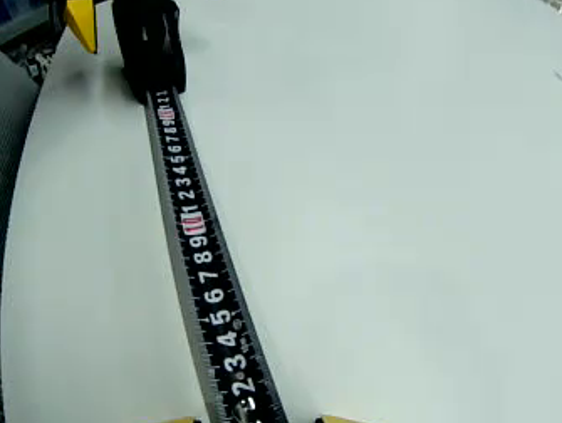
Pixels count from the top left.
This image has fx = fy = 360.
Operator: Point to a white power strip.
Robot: Not in view
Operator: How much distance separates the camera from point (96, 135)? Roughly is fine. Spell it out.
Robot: Twenty-three centimetres
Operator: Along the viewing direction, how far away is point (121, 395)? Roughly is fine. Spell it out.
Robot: Twelve centimetres
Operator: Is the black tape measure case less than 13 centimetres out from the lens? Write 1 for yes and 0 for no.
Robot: 0
